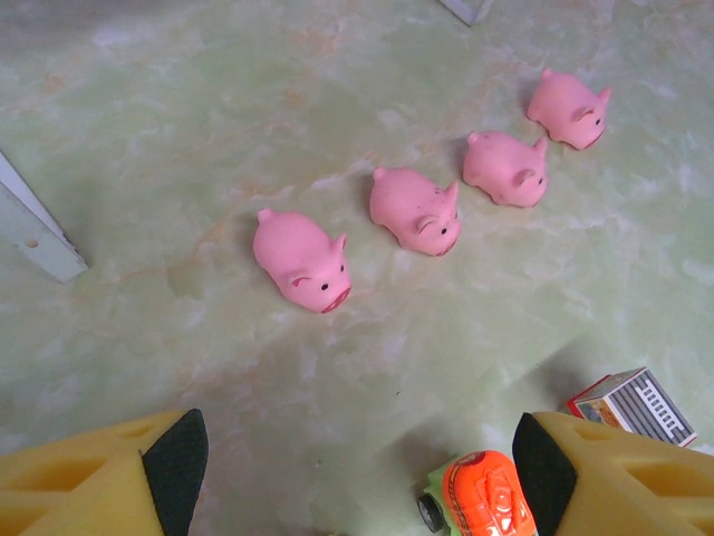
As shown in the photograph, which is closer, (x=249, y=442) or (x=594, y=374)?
(x=249, y=442)

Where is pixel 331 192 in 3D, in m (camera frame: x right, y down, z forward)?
(-0.013, -0.038, 0.223)

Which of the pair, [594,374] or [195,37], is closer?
[594,374]

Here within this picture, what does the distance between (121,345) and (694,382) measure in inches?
10.34

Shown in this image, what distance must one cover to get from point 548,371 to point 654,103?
21.1cm

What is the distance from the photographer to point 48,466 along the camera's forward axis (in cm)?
6.8

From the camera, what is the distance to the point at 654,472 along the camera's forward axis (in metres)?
0.070

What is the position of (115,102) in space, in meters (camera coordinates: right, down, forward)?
(-0.125, -0.085, 0.225)

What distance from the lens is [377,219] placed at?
8.29 inches

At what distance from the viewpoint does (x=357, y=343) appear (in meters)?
0.193

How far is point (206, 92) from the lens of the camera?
9.30 inches

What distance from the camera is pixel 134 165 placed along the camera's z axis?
0.694 ft

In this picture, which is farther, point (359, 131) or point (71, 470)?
point (359, 131)

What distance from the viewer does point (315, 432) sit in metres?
0.175

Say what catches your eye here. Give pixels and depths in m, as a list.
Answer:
- green mat (167,134): 0.221 m
- orange-topped block (480,508): 0.140 m
- grey-topped block (633,404): 0.162 m

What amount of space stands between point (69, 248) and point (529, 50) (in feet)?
0.960

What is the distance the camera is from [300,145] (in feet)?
0.759

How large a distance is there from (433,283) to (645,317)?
11.2cm
